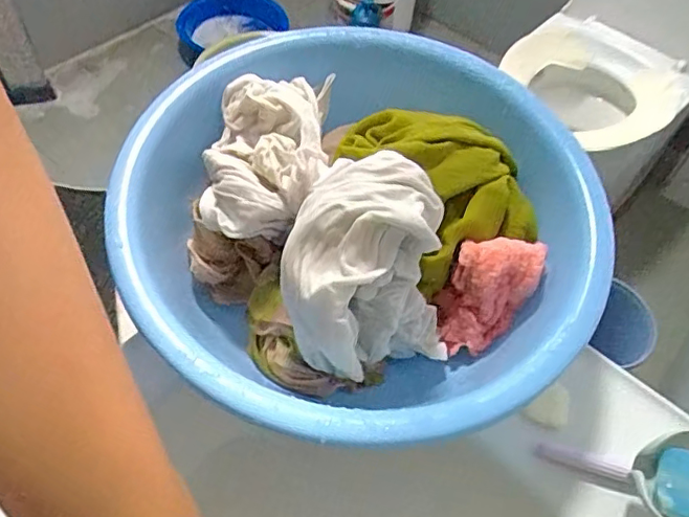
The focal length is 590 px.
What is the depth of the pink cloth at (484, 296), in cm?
43.9
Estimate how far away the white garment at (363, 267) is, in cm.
38.8
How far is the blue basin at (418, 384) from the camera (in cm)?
43.3
